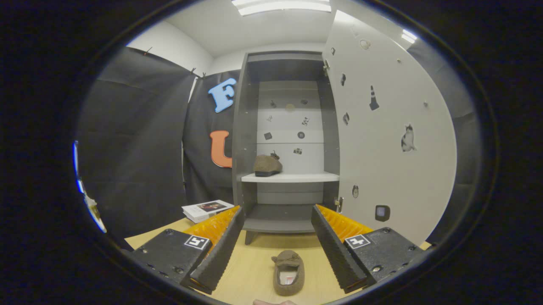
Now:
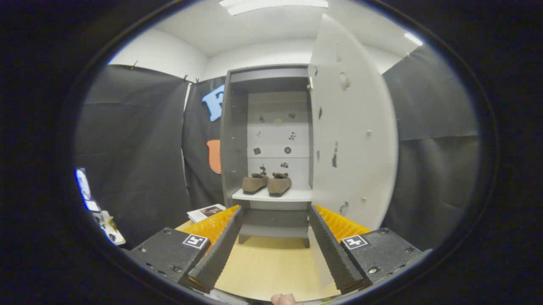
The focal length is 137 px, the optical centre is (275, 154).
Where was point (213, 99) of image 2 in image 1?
[220, 91]
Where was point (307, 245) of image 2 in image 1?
hidden
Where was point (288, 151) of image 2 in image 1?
[302, 135]
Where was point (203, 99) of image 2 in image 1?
[210, 91]
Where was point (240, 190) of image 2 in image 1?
[250, 174]
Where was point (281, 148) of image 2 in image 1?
[293, 133]
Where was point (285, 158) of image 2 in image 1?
[298, 143]
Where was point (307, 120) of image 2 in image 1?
[320, 106]
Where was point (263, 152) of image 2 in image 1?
[275, 137]
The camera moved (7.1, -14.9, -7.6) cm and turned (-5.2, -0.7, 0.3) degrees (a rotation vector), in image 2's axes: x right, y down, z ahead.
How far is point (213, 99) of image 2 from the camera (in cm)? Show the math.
Match in image 1: (220, 91)
Lens distortion: too large to triangulate
Estimated depth ≈ 101.3 cm
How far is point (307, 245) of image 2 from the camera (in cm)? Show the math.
Match in image 1: hidden, so can't triangulate
Estimated depth ≈ 52.2 cm
